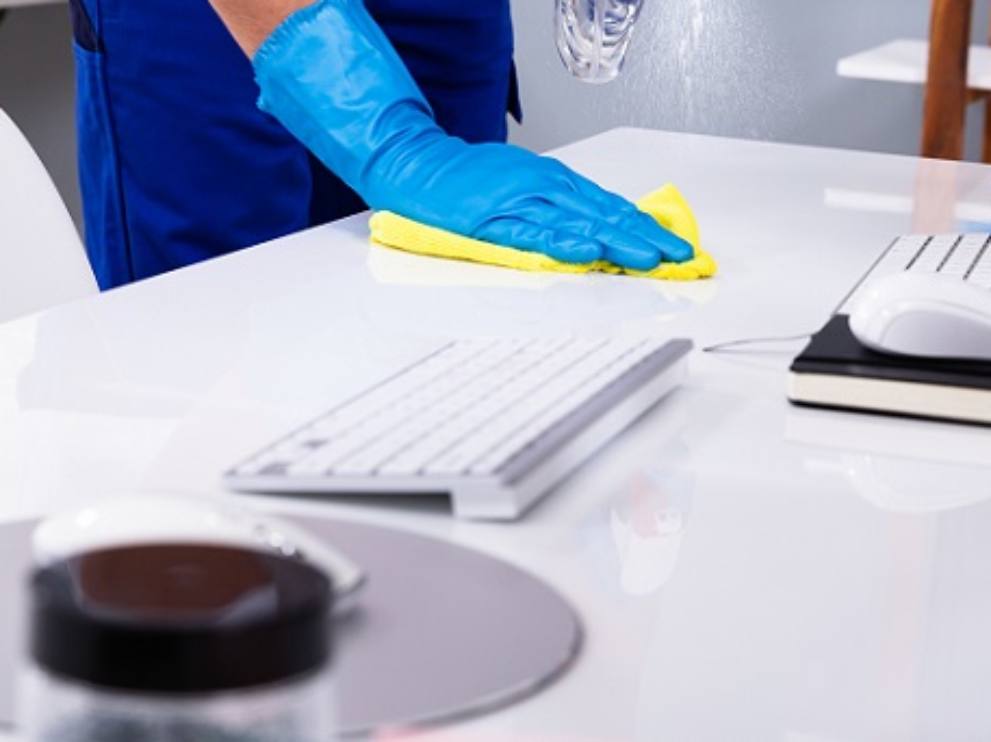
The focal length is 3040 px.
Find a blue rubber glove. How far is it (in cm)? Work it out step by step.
Position in the image: (428, 161)
Edge pixels: (259, 48), (679, 261)
Size in pixels = √((679 − 259)² + (261 − 48)²) = 471 px
Real size ≈ 29.8 cm
Depth = focal length × real size ÷ size in pixels = 3040 × 29.8 ÷ 471 = 192.3 cm
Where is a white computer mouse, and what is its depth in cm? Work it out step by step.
Position in the image: (189, 530)
Edge pixels: (46, 517), (354, 560)
Size in pixels = √((354 − 46)² + (560 − 517)²) = 311 px
Real size ≈ 12.4 cm
Depth = focal length × real size ÷ size in pixels = 3040 × 12.4 ÷ 311 = 121.2 cm
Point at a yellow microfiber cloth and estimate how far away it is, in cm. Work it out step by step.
Position in the image: (543, 263)
Edge pixels: (369, 237), (716, 263)
Size in pixels = √((716 − 369)² + (263 − 237)²) = 348 px
Real size ≈ 21.9 cm
Depth = focal length × real size ÷ size in pixels = 3040 × 21.9 ÷ 348 = 191.3 cm
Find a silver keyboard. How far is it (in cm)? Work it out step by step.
Position in the image: (471, 424)
Edge pixels: (228, 484), (679, 372)
Size in pixels = √((679 − 228)² + (484 − 372)²) = 465 px
Real size ≈ 22.2 cm
Depth = focal length × real size ÷ size in pixels = 3040 × 22.2 ÷ 465 = 145.1 cm
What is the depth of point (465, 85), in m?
2.33
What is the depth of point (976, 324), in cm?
155.2
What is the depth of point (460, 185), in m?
1.89
